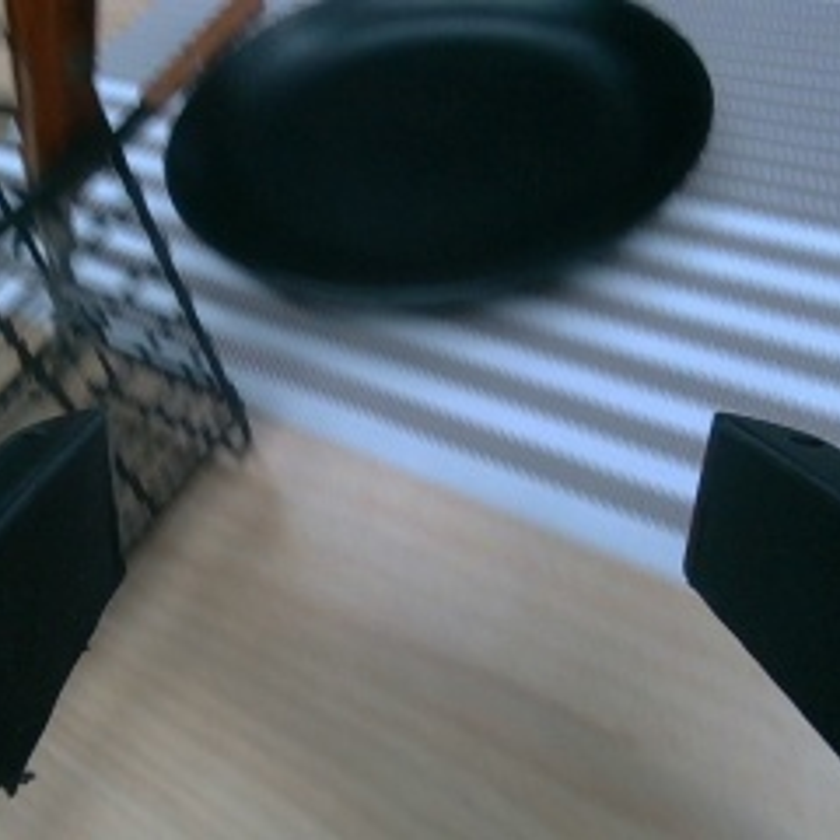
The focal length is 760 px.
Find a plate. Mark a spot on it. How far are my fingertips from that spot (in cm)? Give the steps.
Where the fingertips would meet: at (387, 478), depth ≈ 11.2 cm
Plate: at (446, 134), depth ≈ 31.6 cm
Ahead = object depth - fingertip depth = 31.6 - 11.2 = 20.4 cm
Right of the fingertips ≈ 4.1 cm
Down from the fingertips ≈ -12.8 cm
Distance = √(ahead² + right² + down²) = √(20.4² + 4.1² + (-12.8)²) = 24.4 cm
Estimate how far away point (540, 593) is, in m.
0.212
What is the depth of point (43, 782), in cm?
20.7
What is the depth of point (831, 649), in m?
0.079
